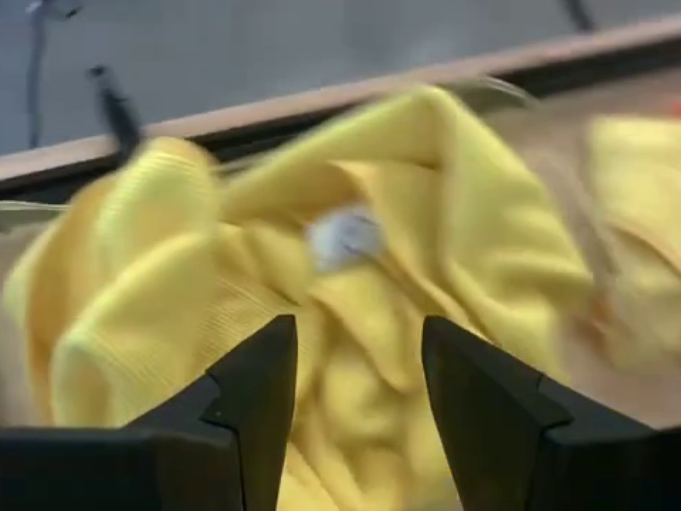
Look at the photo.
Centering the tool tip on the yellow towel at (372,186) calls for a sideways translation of 1.2 cm to the right.
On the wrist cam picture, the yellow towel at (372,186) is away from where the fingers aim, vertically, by 1.4 cm up.
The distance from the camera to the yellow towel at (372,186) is 21.5 cm.
